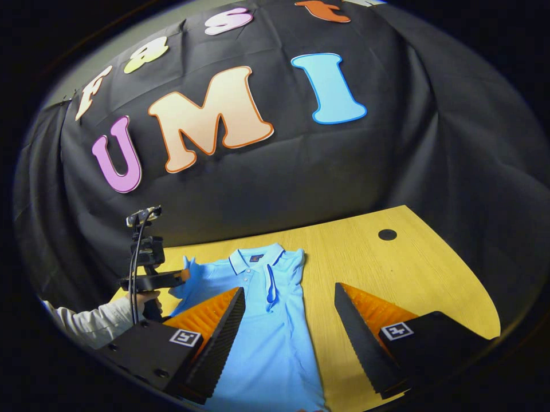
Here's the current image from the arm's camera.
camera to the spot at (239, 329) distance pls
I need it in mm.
289
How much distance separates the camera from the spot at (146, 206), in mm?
566
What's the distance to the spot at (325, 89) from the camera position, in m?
0.418
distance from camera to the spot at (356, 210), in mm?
583
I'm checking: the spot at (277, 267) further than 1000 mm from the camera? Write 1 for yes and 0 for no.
0
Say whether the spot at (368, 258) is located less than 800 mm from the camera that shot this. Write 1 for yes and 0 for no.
1
